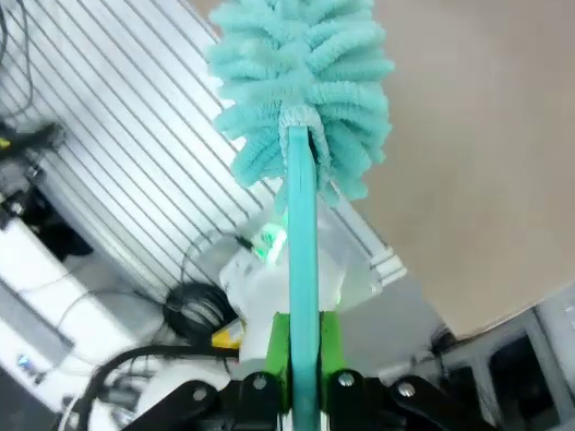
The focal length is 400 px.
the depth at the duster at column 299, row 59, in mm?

128 mm

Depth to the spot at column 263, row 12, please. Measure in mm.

130 mm

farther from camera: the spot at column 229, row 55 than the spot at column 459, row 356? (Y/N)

N

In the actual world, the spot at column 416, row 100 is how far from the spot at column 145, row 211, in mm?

486 mm

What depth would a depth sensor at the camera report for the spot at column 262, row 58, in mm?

127 mm

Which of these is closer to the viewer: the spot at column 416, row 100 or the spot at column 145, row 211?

the spot at column 416, row 100

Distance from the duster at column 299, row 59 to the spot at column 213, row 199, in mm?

515 mm

